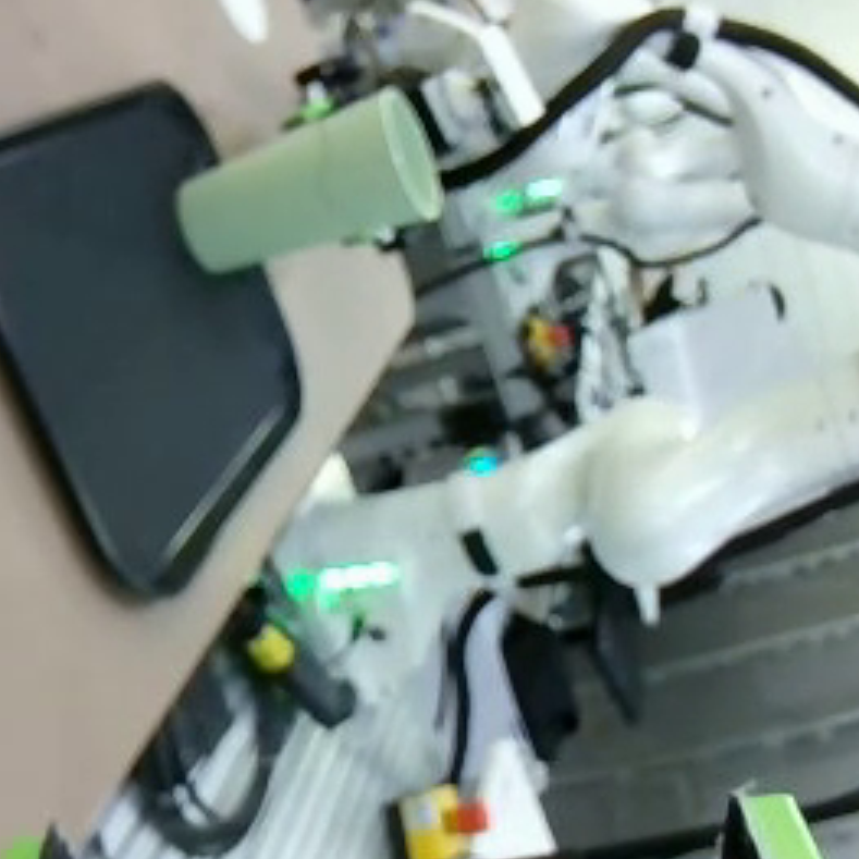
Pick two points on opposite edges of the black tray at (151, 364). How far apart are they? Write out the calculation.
True size ≈ 26.2 cm
Edges: (50, 120), (218, 527)
Size in the image = √((218 − 50)² + (527 − 120)²) = 440 px
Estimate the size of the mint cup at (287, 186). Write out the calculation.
True size ≈ 17.5 cm
Edges: (177, 215), (430, 150)
Size in the image = √((430 − 177)² + (215 − 150)²) = 261 px
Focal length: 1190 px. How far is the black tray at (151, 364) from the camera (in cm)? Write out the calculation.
Depth = focal length × true size ÷ size in the image = 1190 × 26.2 ÷ 440 = 70.9 cm
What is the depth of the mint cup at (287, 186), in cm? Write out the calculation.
Depth = focal length × true size ÷ size in the image = 1190 × 17.5 ÷ 261 = 79.8 cm
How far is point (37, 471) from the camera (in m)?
0.580
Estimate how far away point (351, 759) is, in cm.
116.4
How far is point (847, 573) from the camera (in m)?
4.645
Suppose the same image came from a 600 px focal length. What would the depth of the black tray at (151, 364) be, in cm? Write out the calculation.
Depth = focal length × true size ÷ size in the image = 600 × 26.2 ÷ 440 = 35.7 cm
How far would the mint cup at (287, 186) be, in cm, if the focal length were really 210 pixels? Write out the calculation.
Depth = focal length × true size ÷ size in the image = 210 × 17.5 ÷ 261 = 14.1 cm
